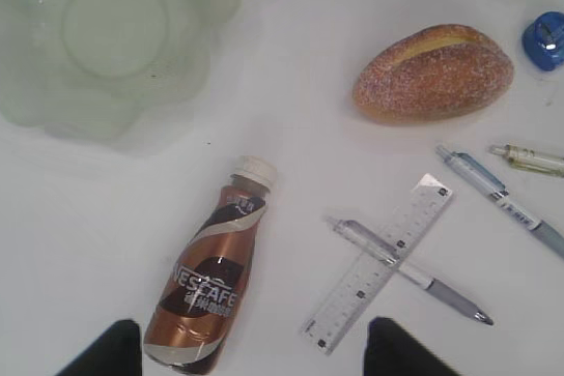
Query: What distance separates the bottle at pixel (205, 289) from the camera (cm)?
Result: 35.8 centimeters.
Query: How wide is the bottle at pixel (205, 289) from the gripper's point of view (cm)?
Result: 5.1 centimeters.
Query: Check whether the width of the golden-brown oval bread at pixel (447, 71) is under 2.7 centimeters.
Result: Nope.
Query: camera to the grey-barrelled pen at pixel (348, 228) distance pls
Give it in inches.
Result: 15.8 inches.
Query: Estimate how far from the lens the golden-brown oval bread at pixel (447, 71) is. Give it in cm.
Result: 35.0 centimeters.
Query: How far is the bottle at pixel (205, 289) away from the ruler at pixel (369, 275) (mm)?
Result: 132 millimeters.
